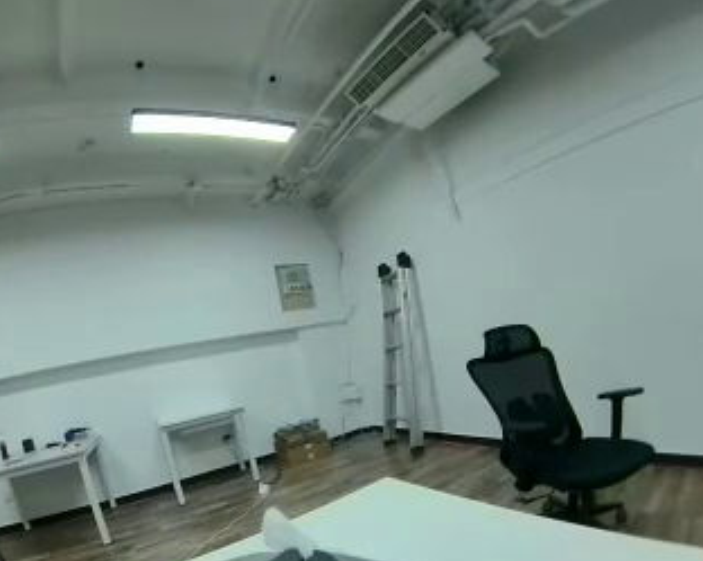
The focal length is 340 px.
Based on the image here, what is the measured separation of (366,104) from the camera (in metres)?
2.63

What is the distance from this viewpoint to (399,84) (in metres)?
2.51

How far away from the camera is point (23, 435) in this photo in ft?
6.53

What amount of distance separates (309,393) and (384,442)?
1004 mm

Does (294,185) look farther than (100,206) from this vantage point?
Yes

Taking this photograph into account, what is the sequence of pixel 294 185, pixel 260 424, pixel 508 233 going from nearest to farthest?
pixel 508 233 → pixel 260 424 → pixel 294 185

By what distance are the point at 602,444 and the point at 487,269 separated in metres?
1.68

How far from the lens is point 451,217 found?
9.940ft

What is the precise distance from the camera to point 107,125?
7.974 feet

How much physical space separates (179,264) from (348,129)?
2.06m

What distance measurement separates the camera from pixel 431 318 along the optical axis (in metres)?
3.17

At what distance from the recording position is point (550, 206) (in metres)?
2.35

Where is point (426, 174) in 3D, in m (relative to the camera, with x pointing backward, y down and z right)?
(-3.239, -0.977, 0.686)

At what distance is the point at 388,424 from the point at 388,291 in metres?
1.33

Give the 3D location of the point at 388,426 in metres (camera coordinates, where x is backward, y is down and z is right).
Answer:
(-3.166, 1.425, 0.400)

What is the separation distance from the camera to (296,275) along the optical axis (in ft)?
12.99

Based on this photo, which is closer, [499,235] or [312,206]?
[499,235]

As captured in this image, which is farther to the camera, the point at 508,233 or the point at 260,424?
the point at 260,424

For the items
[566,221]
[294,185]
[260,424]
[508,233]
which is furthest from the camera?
[294,185]

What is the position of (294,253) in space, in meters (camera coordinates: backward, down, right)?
(-4.034, -0.326, -0.659)

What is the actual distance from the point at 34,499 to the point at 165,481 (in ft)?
4.24

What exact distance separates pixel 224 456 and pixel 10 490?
2154mm

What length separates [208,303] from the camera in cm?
331.2
